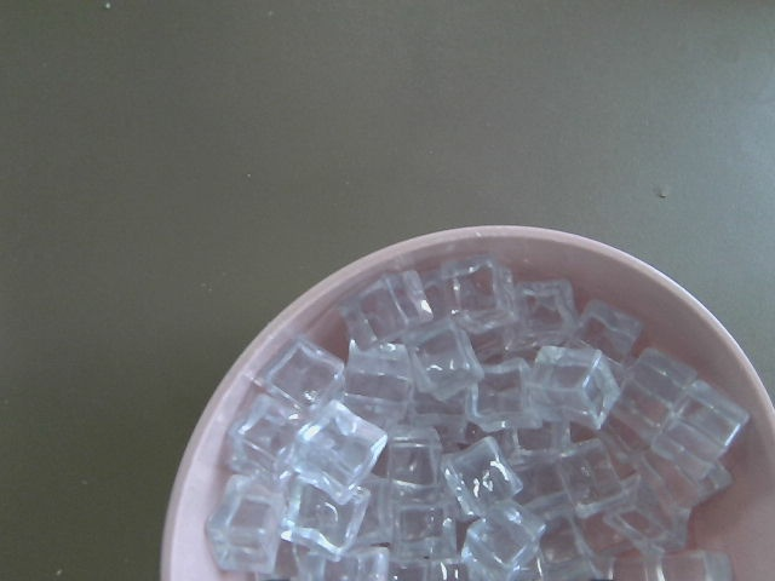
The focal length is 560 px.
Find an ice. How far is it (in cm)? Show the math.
Location: (337, 448)
Edge pixels: (313, 483), (356, 416)
Apparent size = √((356 − 313)² + (483 − 416)²) = 80 px
Real size ≈ 2.7 cm
Distance = focal length × real size / apparent size = 560 × 2.7 / 80 = 18.9 cm
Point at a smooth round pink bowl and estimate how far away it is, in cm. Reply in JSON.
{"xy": [735, 523], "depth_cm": 20.0}
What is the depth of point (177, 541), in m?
0.168
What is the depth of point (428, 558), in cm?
21.3
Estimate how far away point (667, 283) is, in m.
0.180
